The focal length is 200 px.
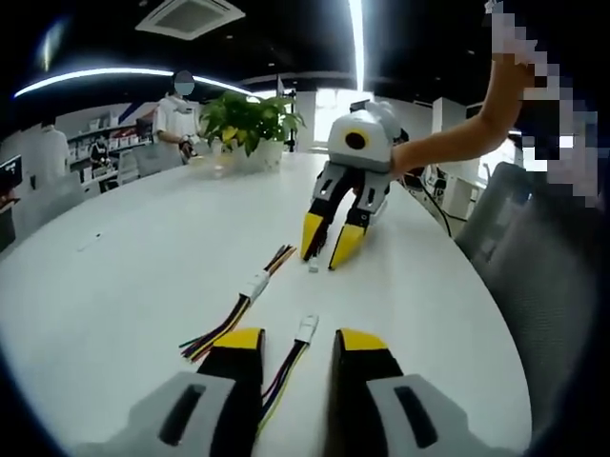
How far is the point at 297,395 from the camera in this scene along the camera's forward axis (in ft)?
0.275

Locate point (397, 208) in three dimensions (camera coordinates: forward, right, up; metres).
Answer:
(0.398, 0.201, 0.060)

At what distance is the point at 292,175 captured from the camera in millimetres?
642

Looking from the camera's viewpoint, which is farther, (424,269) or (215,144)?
(215,144)

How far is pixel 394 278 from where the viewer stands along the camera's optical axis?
18.3 cm

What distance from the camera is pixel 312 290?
16.5 cm

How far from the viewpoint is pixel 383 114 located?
18.6 cm

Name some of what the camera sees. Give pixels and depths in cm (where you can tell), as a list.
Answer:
- potted plant (243, 129): 57.2 cm
- grey chair (548, 286)
- white table (114, 286)
- person (176, 114): 108.5 cm
- small white connector (307, 327): 12.9 cm

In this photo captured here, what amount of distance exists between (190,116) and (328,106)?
4.072m

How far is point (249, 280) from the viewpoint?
0.173m

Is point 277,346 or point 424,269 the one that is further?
point 424,269

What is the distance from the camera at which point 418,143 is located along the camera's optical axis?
0.251 meters

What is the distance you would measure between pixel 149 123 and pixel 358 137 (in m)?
4.346

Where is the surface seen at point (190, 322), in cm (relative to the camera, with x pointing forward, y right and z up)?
(12.2, -8.4, -6.3)

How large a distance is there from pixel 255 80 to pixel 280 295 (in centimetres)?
536.3

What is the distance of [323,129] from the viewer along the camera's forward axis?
4.469 metres

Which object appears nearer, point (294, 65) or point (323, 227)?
point (323, 227)

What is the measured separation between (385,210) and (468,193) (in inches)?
137.43
